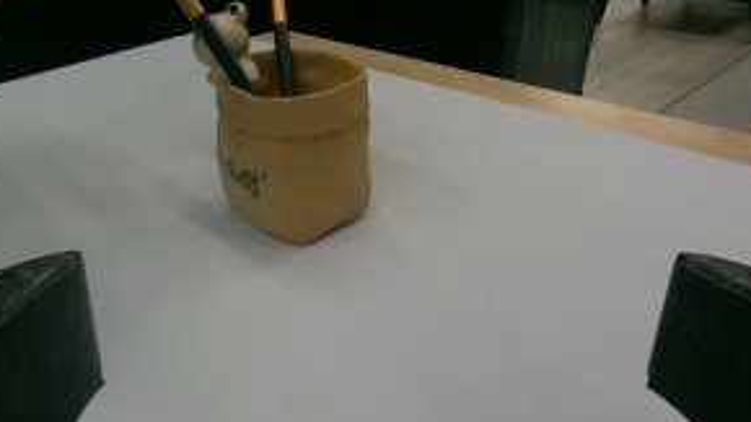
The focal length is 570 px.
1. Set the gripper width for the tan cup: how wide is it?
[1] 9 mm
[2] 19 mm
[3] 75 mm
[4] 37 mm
[3]
